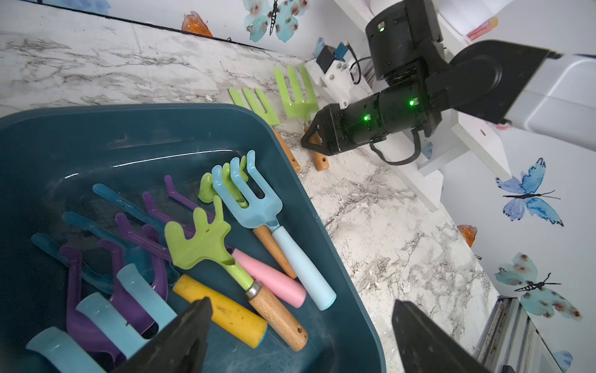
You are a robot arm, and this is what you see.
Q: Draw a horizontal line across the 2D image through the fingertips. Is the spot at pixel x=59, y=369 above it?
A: No
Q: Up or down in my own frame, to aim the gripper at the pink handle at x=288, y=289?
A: Down
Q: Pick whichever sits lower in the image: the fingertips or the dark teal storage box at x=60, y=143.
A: The fingertips
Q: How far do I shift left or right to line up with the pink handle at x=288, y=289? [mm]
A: Left: 14 millimeters
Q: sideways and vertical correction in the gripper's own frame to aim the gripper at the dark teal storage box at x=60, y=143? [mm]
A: Left: 217 millimeters, then up: 39 millimeters
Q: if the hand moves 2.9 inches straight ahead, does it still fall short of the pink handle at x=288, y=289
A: Yes
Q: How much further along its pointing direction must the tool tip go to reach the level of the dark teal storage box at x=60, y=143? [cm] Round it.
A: 12 centimeters
